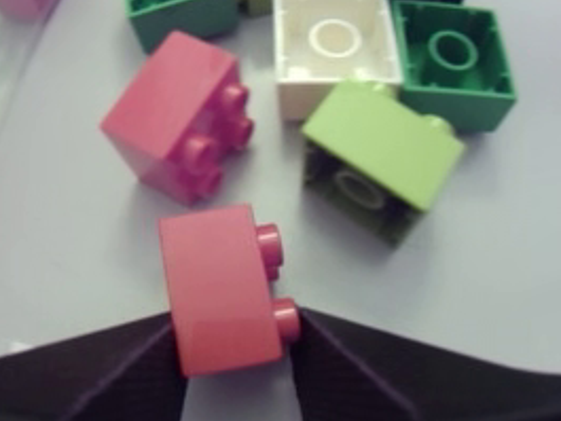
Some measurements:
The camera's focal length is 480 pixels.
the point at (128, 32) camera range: 15 centimeters
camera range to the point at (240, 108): 11 centimeters
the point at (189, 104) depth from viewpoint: 10 centimeters
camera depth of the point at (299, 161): 13 centimeters
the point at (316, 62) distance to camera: 12 centimeters
